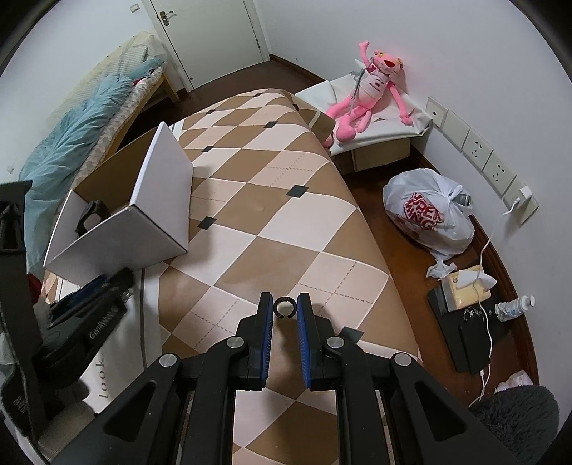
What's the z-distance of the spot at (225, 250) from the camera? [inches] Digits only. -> 6.7
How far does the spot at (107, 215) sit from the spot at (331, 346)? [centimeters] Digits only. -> 26.4
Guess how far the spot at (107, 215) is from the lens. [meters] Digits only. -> 0.195
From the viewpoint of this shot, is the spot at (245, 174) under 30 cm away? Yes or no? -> Yes.
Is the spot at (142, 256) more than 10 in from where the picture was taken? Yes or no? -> No.
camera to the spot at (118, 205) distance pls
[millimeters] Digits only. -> 233
